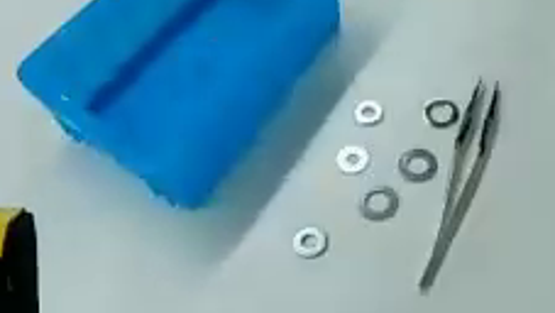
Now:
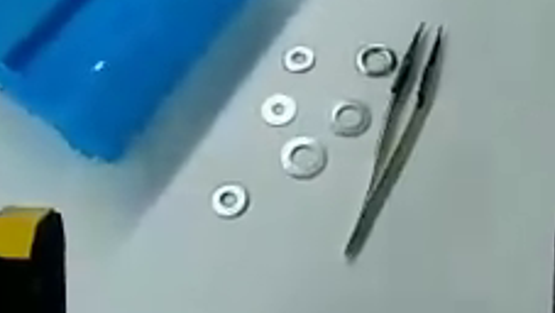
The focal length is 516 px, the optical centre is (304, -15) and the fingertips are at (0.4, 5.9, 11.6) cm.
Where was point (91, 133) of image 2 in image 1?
[177, 182]
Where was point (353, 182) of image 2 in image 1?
[424, 223]
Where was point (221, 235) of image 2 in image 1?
[302, 274]
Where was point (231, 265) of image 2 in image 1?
[310, 300]
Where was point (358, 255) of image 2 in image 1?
[430, 289]
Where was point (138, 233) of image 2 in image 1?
[222, 271]
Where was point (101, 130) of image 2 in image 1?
[187, 180]
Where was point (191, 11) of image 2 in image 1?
[270, 68]
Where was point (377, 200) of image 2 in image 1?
[446, 239]
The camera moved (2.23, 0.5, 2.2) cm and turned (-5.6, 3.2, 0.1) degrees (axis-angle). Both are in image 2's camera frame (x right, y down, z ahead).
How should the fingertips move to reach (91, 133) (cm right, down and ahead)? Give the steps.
Match in image 1: (177, 182)
Lens distortion: too large to triangulate
Depth by eye ≈ 19.7 cm
Right of the camera ≈ -8.9 cm
Down from the camera ≈ 6.2 cm
Offset = (right, down, depth) - fingertips = (-8.9, 6.2, 19.7) - (0.4, 5.9, 11.6) = (-9.3, 0.3, 8.1) cm
Between the fingers? no
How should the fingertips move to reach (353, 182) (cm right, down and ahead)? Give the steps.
Match in image 1: (424, 223)
Lens distortion: too large to triangulate
Depth by eye ≈ 20.5 cm
Right of the camera ≈ 2.0 cm
Down from the camera ≈ 8.3 cm
Offset = (right, down, depth) - fingertips = (2.0, 8.3, 20.5) - (0.4, 5.9, 11.6) = (1.6, 2.4, 8.9) cm
Between the fingers? no
